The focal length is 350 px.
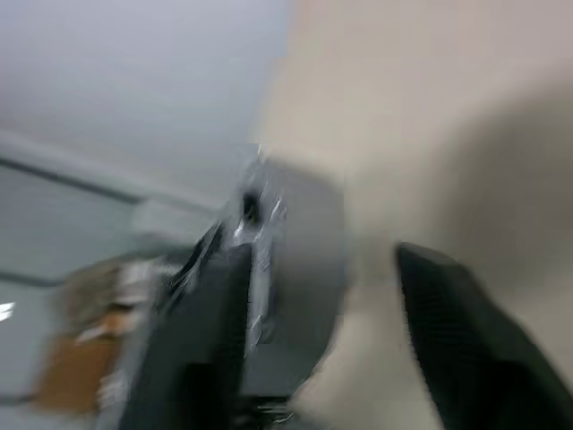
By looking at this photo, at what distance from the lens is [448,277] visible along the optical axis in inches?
3.05

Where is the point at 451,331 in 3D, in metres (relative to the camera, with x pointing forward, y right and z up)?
(0.073, 0.035, -0.023)

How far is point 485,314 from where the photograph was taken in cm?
6.8

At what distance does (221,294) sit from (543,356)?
6.0 cm

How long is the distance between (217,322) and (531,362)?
56 mm

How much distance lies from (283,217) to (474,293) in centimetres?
4.8

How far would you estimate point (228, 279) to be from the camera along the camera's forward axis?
0.077 metres

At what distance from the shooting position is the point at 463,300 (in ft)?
0.233

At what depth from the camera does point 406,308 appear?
0.301ft

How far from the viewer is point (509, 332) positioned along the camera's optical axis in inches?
2.57

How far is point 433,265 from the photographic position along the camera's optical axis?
8.2 centimetres

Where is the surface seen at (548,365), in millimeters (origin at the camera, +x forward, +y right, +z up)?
(62, 46, -26)

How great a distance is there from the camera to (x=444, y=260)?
84 millimetres

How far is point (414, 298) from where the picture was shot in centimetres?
8.8

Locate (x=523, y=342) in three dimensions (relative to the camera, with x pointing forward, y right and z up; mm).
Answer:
(64, 44, -23)
